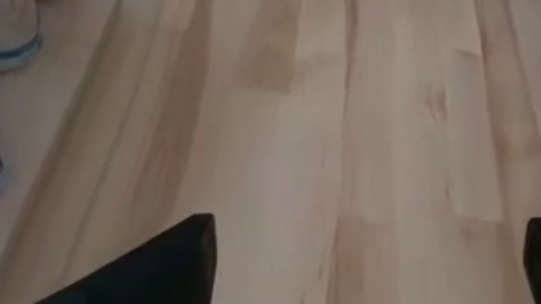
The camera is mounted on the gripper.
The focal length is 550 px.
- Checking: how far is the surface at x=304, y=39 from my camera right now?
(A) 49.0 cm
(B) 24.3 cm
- A
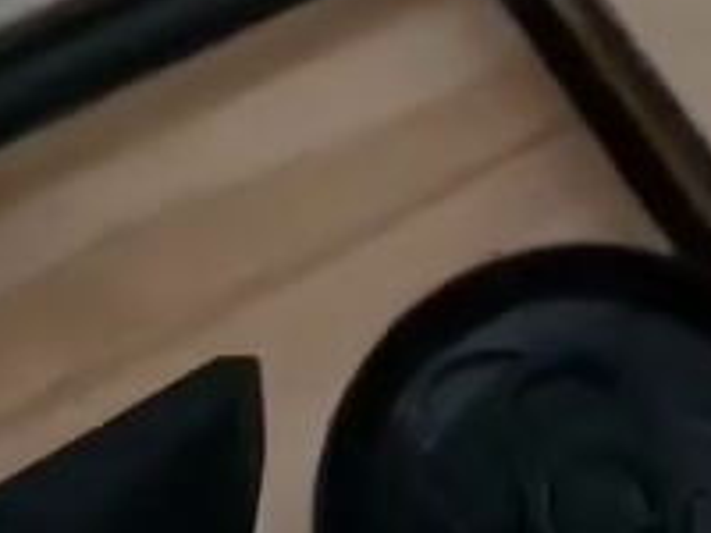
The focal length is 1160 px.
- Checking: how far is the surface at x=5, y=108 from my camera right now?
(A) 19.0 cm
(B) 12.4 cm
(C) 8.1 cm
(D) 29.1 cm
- D
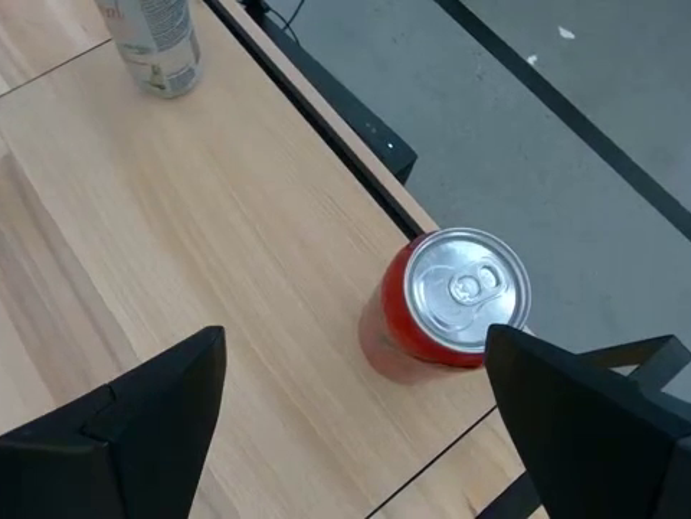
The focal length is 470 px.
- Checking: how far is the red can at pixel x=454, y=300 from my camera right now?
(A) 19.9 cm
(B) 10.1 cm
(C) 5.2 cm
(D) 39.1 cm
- A
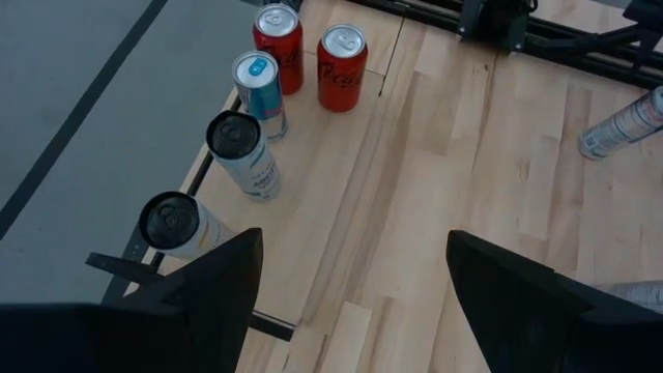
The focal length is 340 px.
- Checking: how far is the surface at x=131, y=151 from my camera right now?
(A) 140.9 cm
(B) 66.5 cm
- A
